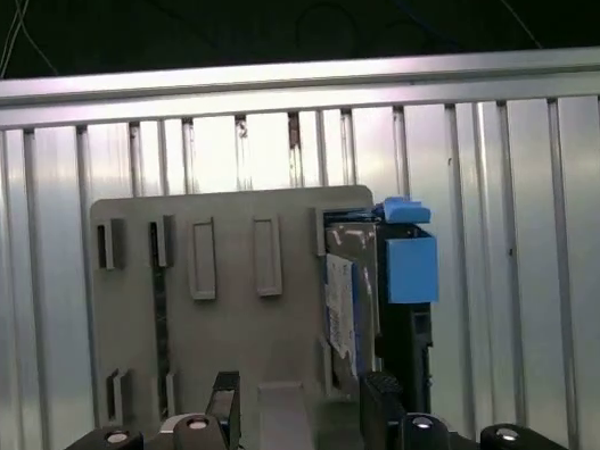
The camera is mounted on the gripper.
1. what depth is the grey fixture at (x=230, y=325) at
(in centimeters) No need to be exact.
33cm
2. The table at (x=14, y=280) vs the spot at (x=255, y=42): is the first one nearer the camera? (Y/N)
Y
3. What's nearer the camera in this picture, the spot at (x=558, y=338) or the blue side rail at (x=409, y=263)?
the blue side rail at (x=409, y=263)
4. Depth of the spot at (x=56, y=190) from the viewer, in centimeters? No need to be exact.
33cm
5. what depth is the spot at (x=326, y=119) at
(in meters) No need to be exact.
0.34m
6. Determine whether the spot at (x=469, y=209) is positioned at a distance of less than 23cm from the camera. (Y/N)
N
